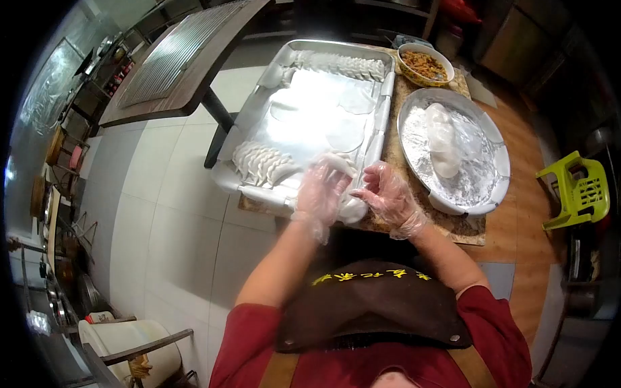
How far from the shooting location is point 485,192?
0.447 metres

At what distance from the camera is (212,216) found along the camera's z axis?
40.65 inches

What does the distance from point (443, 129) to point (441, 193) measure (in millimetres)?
170

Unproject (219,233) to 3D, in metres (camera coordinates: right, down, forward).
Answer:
(-0.486, 0.206, 1.007)

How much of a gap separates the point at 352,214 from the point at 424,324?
279 millimetres

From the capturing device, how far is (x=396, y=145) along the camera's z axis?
1.672ft

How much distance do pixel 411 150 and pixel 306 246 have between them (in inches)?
14.13

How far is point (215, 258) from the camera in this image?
38.47 inches

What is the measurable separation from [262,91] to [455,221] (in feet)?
2.209

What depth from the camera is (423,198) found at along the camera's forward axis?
18.54 inches

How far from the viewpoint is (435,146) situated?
1.481ft

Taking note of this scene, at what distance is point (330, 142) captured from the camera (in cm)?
53.8

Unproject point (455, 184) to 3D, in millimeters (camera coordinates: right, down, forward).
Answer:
(395, -32, 464)

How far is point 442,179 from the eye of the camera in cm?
47.3

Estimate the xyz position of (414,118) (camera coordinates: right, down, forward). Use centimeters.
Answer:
(28.4, -21.3, 49.4)

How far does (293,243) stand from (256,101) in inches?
18.10

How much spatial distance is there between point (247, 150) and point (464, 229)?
2.039 feet

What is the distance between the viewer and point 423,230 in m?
0.326
